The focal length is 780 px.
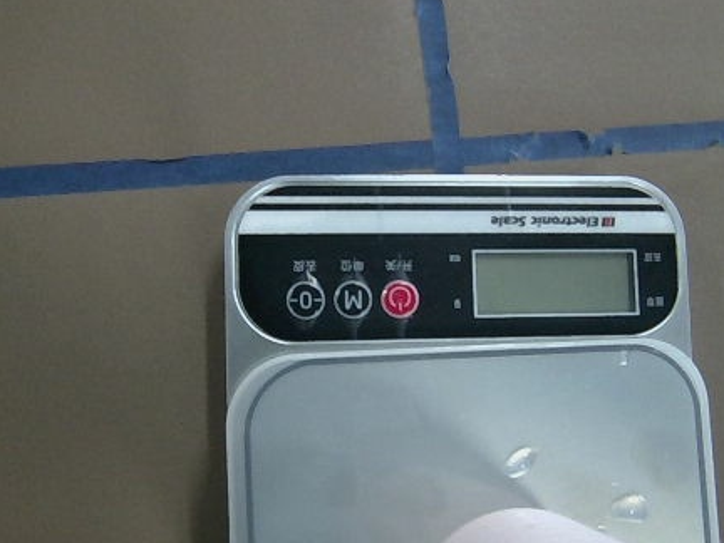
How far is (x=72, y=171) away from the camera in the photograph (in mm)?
257

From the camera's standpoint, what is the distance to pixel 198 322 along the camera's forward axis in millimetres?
255

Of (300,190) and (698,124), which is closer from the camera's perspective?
(300,190)

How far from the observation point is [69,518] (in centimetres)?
24.2

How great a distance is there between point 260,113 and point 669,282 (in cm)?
14.6

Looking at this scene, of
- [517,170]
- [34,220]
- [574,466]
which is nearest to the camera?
[574,466]

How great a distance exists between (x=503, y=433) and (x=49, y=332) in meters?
0.146

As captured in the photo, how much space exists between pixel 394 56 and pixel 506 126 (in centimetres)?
4.6

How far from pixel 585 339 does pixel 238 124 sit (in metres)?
0.133

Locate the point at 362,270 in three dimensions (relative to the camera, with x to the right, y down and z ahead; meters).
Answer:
(0.000, 0.000, 0.241)

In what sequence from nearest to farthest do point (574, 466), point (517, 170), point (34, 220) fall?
point (574, 466), point (34, 220), point (517, 170)

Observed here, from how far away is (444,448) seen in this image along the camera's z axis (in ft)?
0.729

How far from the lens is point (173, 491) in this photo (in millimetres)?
247

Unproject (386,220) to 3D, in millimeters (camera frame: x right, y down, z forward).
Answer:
(8, -16, 244)

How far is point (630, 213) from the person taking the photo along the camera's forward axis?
253 mm

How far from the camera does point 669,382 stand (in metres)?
0.232

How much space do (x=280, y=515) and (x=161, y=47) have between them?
15.7cm

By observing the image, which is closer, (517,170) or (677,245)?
(677,245)

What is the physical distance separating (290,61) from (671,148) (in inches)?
5.43

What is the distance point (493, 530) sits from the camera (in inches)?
8.17

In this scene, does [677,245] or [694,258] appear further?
[694,258]

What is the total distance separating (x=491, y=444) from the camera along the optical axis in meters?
0.224

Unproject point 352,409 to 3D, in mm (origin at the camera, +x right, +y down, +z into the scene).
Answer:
(-3, 40, 222)
